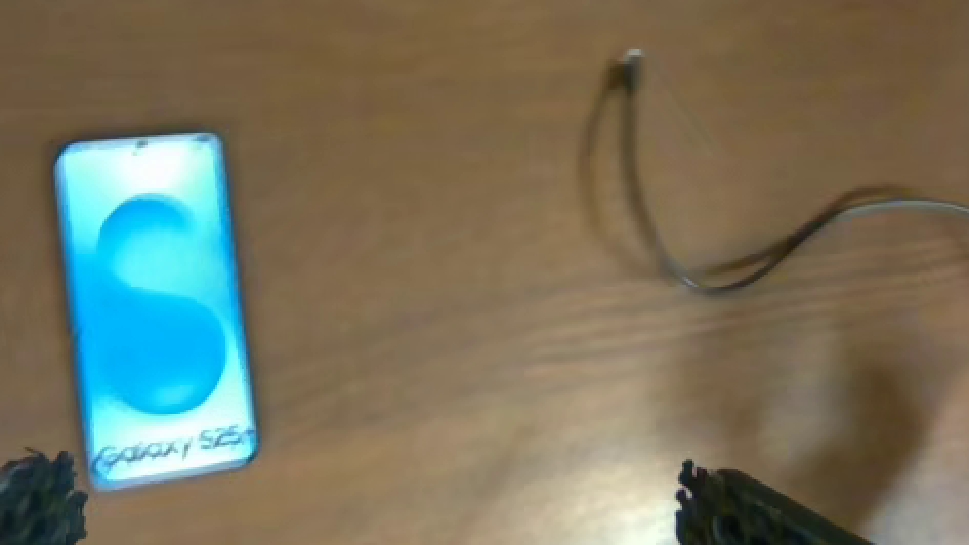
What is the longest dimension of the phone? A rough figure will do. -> I'd put the phone at 6 inches.
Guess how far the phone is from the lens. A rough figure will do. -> Its depth is about 12 inches.
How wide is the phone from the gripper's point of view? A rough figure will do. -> 3 inches wide.
